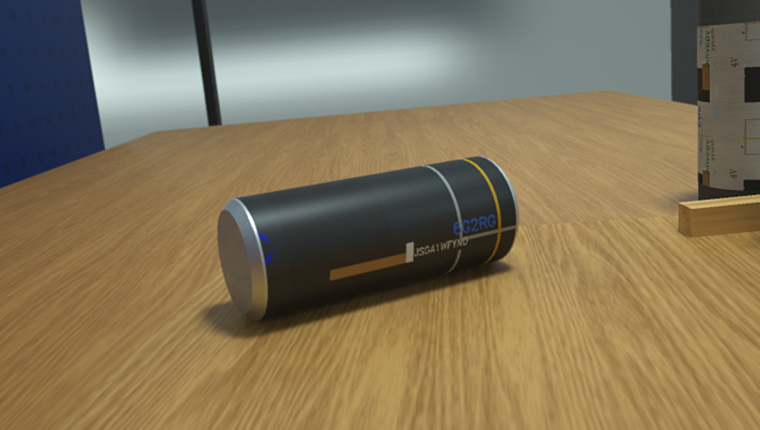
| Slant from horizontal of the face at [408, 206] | 58 deg |
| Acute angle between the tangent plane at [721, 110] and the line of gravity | 0 deg |
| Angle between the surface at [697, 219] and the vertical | 0 deg |
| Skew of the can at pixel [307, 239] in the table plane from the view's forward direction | 63 deg |
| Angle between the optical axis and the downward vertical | 78 deg |
